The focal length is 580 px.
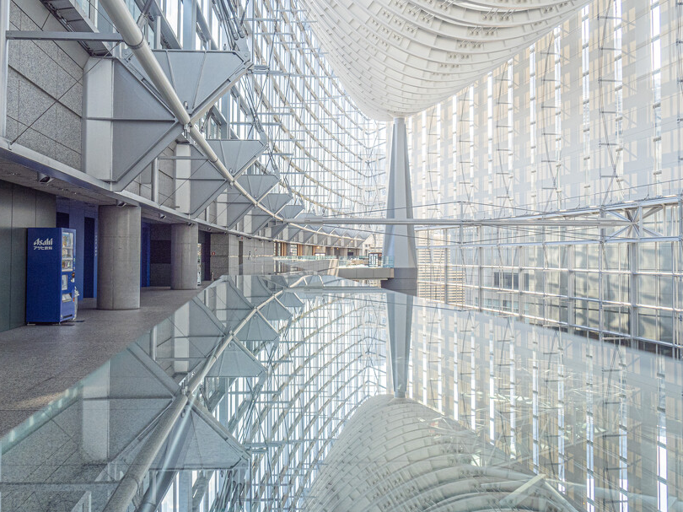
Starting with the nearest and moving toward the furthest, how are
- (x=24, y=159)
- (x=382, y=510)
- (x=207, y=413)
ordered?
(x=382, y=510) → (x=207, y=413) → (x=24, y=159)

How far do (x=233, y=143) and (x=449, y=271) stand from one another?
20290 mm

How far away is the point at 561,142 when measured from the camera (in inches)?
1015

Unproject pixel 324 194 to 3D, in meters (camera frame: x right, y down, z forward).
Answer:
(-1.79, -6.35, 59.44)

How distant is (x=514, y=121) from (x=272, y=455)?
1180 inches

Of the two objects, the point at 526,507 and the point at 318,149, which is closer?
the point at 526,507

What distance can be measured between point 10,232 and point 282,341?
21.0 ft

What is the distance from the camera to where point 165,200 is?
17.7 metres

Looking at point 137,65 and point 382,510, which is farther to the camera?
point 137,65

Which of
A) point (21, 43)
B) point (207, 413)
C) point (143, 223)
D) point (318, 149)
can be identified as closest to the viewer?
point (207, 413)

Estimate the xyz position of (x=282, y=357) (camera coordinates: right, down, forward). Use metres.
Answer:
(-0.63, 1.08, 6.30)

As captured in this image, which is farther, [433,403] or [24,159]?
[24,159]

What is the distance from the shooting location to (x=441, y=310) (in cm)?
1180

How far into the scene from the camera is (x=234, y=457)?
10.2 feet

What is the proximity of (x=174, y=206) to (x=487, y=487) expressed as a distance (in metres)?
17.1

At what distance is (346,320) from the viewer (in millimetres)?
9789

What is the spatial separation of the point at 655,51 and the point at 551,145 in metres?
7.51

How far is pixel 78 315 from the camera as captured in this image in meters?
12.7

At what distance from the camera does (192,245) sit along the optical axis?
2072 cm

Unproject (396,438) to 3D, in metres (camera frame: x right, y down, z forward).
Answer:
(0.33, 1.09, 3.56)

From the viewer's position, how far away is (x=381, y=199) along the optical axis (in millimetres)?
72278

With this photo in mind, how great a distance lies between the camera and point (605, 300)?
21.3 meters

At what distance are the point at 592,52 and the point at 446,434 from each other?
2395cm
